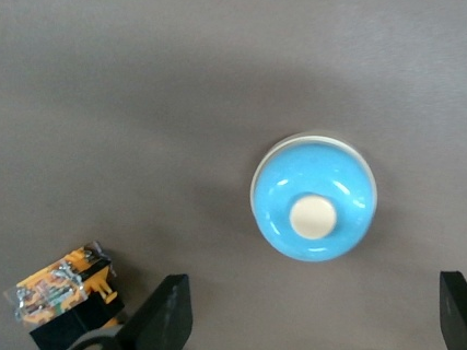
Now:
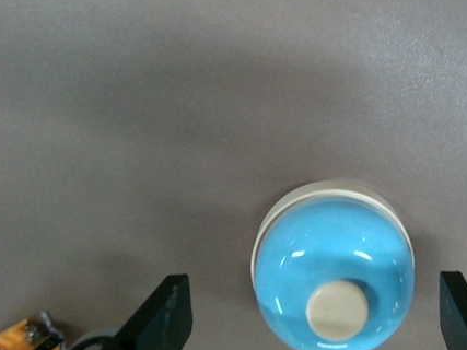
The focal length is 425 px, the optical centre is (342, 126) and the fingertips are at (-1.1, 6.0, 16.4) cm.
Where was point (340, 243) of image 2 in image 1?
[315, 173]
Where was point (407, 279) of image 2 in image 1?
[368, 199]
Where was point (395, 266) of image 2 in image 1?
[358, 190]
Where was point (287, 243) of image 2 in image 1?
[275, 176]
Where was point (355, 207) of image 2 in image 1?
[328, 147]
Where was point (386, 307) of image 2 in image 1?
[351, 217]
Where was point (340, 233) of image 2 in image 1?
[315, 166]
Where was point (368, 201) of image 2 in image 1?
[338, 144]
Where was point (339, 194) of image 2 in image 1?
[315, 138]
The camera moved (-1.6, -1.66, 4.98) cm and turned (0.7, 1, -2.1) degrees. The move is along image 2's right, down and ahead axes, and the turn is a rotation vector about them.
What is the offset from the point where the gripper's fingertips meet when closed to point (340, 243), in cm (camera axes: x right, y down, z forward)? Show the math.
Same point in image 1: (315, 173)
Lens distortion: small
Without the rotation = (315, 173) rotated by (-0.7, -1, 2.1) degrees = (306, 177)
Shift in y = 177 - 243 = -66 px
Pixels from centre = 177 - 126 = 51 px
Depth = (focal length · move down - pixels from centre · move ahead) / shift = (425 · (-1.66) - 51 · 4.98) / (-66) = (-705.5 - 253.98) / (-66) = -959.48 / (-66) = 14.5 cm
Right of the camera = (x - centre x) · depth / focal length = (340 - 342) · 14.5 / 425 = -0.1 cm
Down from the camera = (y - centre y) · depth / focal length = (243 - 126) · 14.5 / 425 = 4.0 cm
From the fingertips = (right, down, depth) - fingertips = (-0.1, 4.0, 14.5) - (-1.1, 6.0, 16.4) = (1.0, -2.0, -1.9) cm
Would closing now pinch that exact spot? no
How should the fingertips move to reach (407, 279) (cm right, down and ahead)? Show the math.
Same point in image 1: (368, 199)
Lens distortion: small
Without the rotation = (368, 199) rotated by (-0.7, -1, 2.1) degrees = (358, 205)
Shift in y = 205 - 279 = -74 px
Pixels from centre = 205 - 126 = 79 px
Depth = (focal length · move down - pixels from centre · move ahead) / shift = (425 · (-1.66) - 79 · 4.98) / (-74) = (-705.5 - 393.42) / (-74) = -1098.92 / (-74) = 14.9 cm
Right of the camera = (x - centre x) · depth / focal length = (407 - 342) · 14.9 / 425 = 2.3 cm
Down from the camera = (y - centre y) · depth / focal length = (279 - 126) · 14.9 / 425 = 5.4 cm
From the fingertips = (right, down, depth) - fingertips = (2.3, 5.4, 14.9) - (-1.1, 6.0, 16.4) = (3.4, -0.6, -1.5) cm
Would closing now pinch that exact spot? maybe
